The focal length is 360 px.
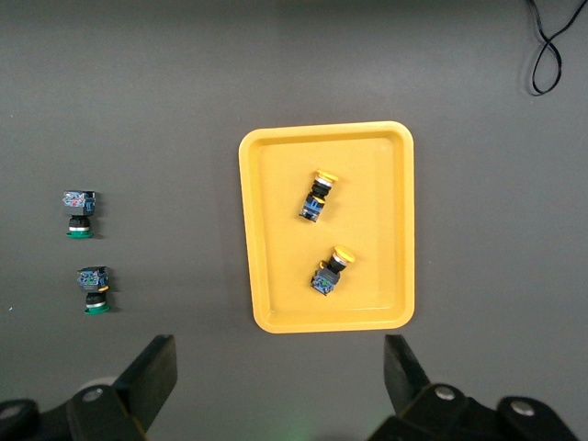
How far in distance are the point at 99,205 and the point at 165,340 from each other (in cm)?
54.4

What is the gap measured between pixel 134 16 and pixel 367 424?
31.44 inches

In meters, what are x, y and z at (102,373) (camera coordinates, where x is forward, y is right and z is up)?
(0.661, -0.364, -0.285)

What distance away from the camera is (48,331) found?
0.649 m

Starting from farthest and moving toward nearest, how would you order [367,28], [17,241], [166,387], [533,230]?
[17,241]
[533,230]
[367,28]
[166,387]

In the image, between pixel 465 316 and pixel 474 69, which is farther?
pixel 465 316

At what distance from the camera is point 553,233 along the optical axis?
1.884ft

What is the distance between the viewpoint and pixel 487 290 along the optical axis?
59.7cm

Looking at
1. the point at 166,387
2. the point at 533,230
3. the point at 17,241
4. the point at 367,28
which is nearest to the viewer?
the point at 166,387

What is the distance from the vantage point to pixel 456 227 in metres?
0.580

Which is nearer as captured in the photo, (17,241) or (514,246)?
(514,246)

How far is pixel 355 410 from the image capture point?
0.651 m

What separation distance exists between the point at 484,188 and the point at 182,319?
55.8cm

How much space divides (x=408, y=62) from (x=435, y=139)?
125mm

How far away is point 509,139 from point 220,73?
46.2cm

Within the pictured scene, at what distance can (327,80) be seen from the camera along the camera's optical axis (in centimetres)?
54.7

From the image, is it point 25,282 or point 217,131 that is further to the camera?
point 25,282

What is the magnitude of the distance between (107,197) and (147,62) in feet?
0.757

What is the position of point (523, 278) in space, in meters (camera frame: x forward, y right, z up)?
(0.590, 0.380, -0.095)

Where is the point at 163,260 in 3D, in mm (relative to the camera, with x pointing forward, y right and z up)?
(614, -231, -67)

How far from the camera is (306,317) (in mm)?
609

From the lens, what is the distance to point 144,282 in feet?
2.046

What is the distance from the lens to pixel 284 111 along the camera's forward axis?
0.558 m
